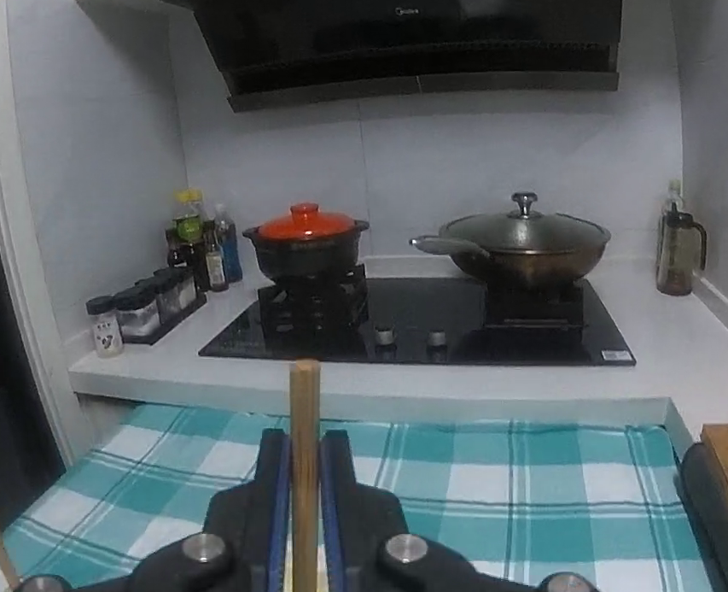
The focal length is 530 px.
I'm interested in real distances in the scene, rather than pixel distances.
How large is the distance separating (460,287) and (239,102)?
2.143ft

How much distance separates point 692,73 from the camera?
905mm

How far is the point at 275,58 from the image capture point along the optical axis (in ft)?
3.363

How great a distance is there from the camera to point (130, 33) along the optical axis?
1.016 m

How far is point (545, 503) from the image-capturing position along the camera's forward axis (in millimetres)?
567

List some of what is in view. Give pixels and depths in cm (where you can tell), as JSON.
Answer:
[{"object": "hob", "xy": [420, 325]}, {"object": "wok", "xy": [524, 247], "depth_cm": 82.0}, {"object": "red-lidded pot", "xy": [305, 244], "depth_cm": 94.7}]

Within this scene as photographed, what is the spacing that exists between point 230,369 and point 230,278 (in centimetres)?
48.6

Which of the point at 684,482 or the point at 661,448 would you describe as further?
the point at 661,448

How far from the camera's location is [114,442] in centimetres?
72.9

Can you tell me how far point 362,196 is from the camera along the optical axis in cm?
124.7

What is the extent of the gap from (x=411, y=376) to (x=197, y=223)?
2.276 ft

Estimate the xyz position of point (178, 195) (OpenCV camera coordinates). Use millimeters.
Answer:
(-446, -248, 1205)

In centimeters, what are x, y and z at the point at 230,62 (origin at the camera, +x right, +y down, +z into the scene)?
(-27.9, -51.1, 103.9)

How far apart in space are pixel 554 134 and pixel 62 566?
3.977 feet

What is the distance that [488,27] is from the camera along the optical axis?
920 mm

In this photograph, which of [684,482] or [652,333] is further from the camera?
[652,333]

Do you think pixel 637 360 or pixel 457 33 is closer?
pixel 637 360

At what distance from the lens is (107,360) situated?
0.901 metres
